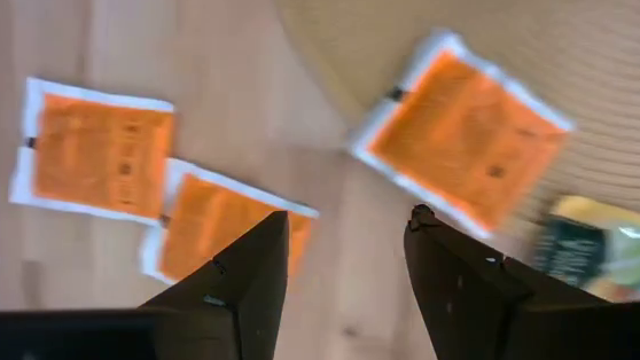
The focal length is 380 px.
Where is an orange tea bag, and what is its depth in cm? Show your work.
Location: (461, 137)
Endpoints: (395, 88), (529, 187)
Size in the image = √((529 - 395)² + (187 - 88)²) = 167 px
True size ≈ 7.4 cm
Distance from the camera = focal length · true size / size in the image = 380 · 7.4 / 167 = 16.8 cm
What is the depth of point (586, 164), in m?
0.165
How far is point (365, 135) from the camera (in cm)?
17.4
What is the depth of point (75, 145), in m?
0.187
